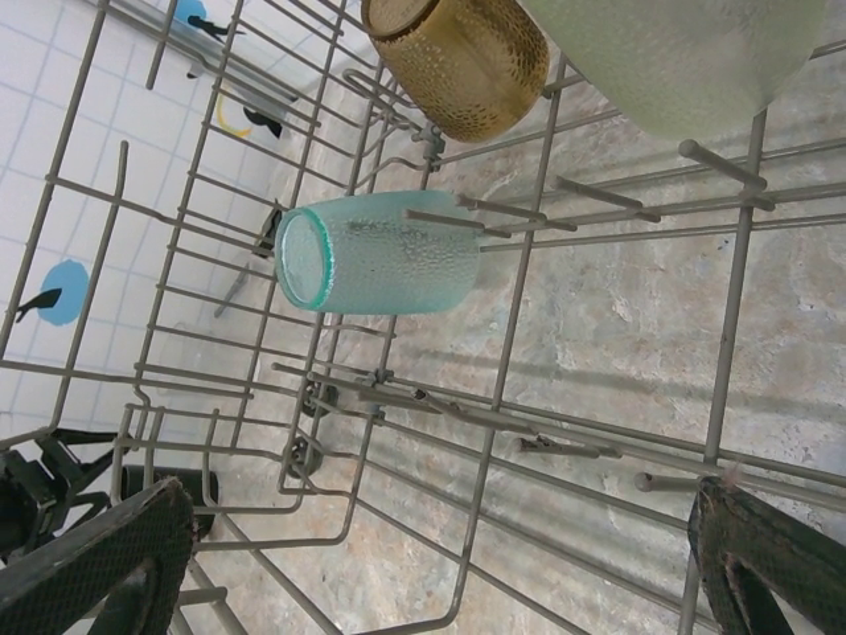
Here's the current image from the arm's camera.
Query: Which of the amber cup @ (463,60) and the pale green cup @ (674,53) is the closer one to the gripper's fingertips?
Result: the pale green cup
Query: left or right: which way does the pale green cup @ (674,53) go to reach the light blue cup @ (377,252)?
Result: left
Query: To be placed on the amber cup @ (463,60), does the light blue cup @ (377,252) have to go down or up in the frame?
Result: up
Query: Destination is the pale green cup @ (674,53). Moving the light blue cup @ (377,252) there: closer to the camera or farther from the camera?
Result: closer
